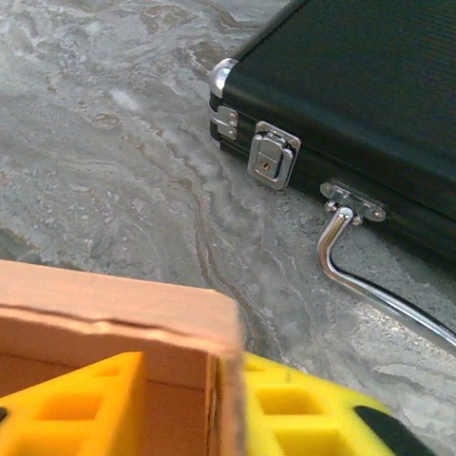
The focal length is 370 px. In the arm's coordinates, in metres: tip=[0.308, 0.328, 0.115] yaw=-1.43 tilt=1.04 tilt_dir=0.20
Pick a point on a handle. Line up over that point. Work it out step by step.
Handle: pixel (367, 290)
Spot straight below the gripper: (200, 419)
Offset right in the image ≈ 0.089 m
Offset up in the image ≈ 0.056 m
Image right, in the arm's axes = (cos(yaw), sin(yaw)) = (cos(-1.43), sin(-1.43)) = (0.140, -0.990)
Image up, in the arm's axes = (-sin(yaw), cos(yaw)) = (0.990, 0.140)
Move = offset right · image right + offset up · image up = 0.089 · (0.140, -0.990) + 0.056 · (0.990, 0.140) = (0.068, -0.080) m
Target = tip + move = (0.308, 0.328) + (0.068, -0.080) = (0.376, 0.248) m
Distance to move = √(0.068² + (-0.080)²) = 0.105 m
Lined up to begin with (within 0.02 m)? 0.105 ≥ 0.02, so no
